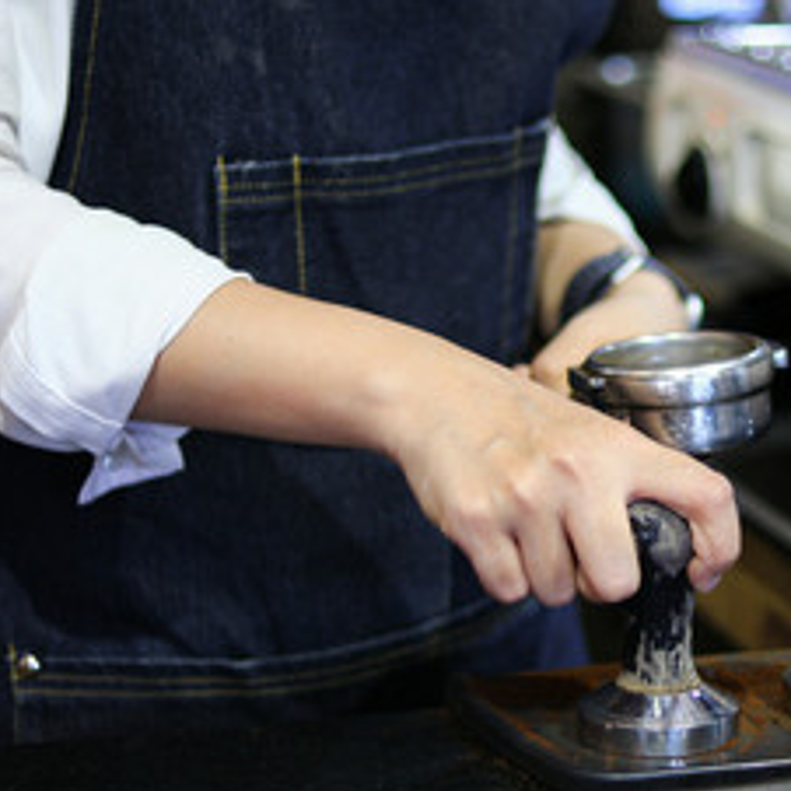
How far are the shirt cuff @ (103, 344) and the portafilter basket @ (684, 386) from each other? In mm, please. -> Approximately 217 mm.
How far are point (386, 397) and point (673, 407) from each other? In mm, please. -> Approximately 103 mm.
How far are point (488, 418) and point (201, 22) from each other? In mm, please. -> Approximately 296 mm.
Given point (673, 407) and point (201, 22), return the one farther from the camera. -> Point (201, 22).
